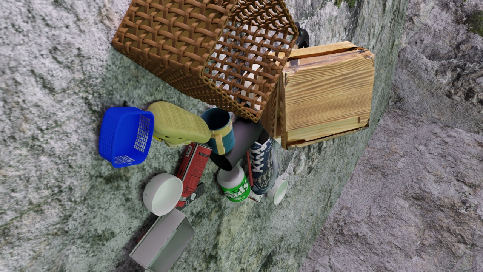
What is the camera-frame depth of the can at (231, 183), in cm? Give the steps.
Opposite edges: (221, 169), (236, 202)
Actual size across the view ≈ 11.9 cm
Size in pixels = √((236 - 221)² + (202 - 169)²) = 36 px
Focal length ≈ 350 px
Depth = focal length × actual size / size in pixels = 350 × 11.9 / 36 = 115.7 cm
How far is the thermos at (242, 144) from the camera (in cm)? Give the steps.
Opposite edges: (259, 121), (219, 168)
Actual size across the view ≈ 18.8 cm
Size in pixels = √((259 - 219)² + (168 - 121)²) = 62 px
Depth = focal length × actual size / size in pixels = 350 × 18.8 / 62 = 106.1 cm
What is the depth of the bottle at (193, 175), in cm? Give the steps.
Opposite edges: (201, 144), (176, 206)
Actual size across the view ≈ 18.0 cm
Size in pixels = √((201 - 176)² + (206 - 144)²) = 67 px
Depth = focal length × actual size / size in pixels = 350 × 18.0 / 67 = 94.0 cm
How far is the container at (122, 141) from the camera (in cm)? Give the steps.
Opposite edges: (126, 106), (126, 166)
Actual size across the view ≈ 12.0 cm
Size in pixels = 166 - 106 = 60 px
Depth = focal length × actual size / size in pixels = 350 × 12.0 / 60 = 70.0 cm
